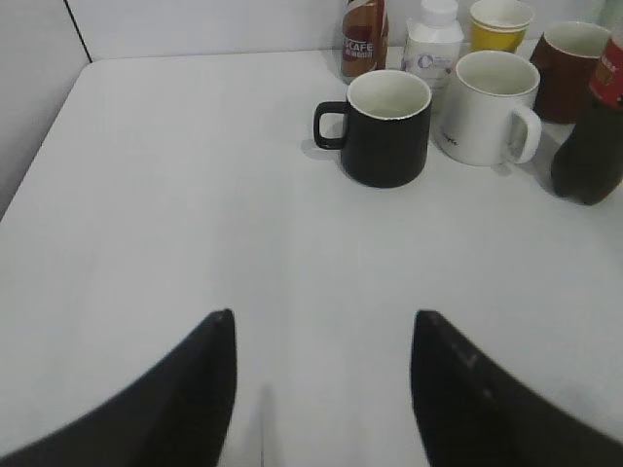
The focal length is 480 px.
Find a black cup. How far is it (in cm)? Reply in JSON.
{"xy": [387, 126], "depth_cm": 43.9}
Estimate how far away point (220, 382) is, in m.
0.10
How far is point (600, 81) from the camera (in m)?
0.39
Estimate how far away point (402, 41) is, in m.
0.69
